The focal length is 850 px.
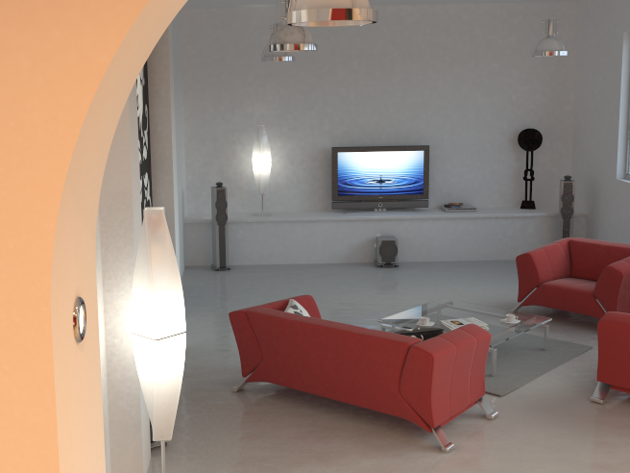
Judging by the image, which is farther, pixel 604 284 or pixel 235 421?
pixel 604 284

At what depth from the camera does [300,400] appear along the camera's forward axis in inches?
265

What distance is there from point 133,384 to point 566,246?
5772mm

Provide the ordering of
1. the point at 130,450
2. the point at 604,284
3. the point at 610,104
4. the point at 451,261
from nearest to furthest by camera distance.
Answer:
the point at 130,450, the point at 604,284, the point at 610,104, the point at 451,261

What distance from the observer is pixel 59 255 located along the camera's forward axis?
5.48ft

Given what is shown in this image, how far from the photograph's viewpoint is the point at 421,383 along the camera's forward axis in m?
5.79

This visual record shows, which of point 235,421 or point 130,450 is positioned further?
point 235,421

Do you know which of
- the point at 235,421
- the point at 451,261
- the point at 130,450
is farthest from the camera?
the point at 451,261

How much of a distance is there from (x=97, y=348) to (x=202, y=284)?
28.0ft

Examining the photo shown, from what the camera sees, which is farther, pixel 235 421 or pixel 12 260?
pixel 235 421

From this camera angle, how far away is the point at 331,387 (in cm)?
630

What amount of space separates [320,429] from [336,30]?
7084mm

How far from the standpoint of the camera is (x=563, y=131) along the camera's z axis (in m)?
12.4

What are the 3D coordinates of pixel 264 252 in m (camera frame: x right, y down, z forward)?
(-0.70, 0.22, 11.72)

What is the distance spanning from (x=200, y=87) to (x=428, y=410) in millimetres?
7230

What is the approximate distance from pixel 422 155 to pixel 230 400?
20.4 feet

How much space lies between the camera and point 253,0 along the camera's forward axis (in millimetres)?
10660

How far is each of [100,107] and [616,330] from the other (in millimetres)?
5698

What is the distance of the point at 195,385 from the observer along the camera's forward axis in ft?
23.1

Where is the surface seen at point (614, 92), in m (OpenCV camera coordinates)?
(3.74, -1.80, 10.98)

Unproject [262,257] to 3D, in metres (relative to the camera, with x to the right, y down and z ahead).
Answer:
(-0.73, 0.28, 11.72)

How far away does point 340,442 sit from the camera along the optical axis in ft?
19.6

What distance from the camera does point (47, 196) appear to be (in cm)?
159
